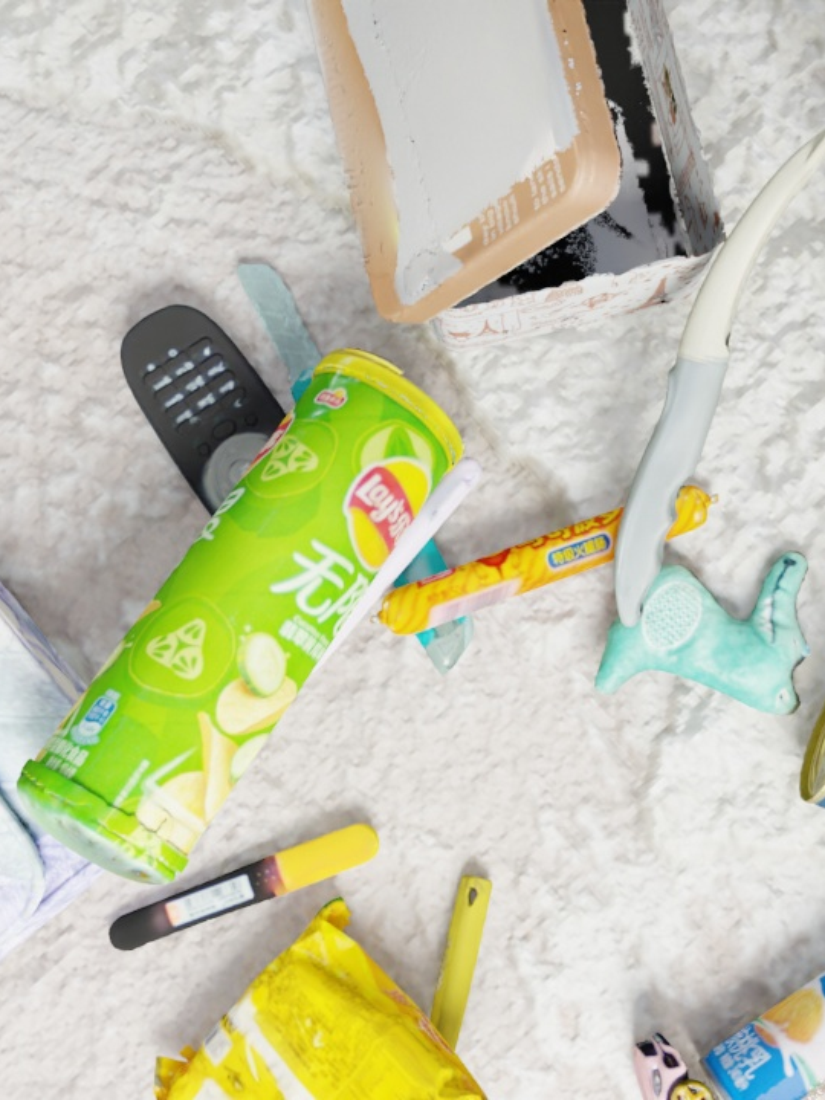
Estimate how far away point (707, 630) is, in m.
0.60
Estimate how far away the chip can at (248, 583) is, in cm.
55.5
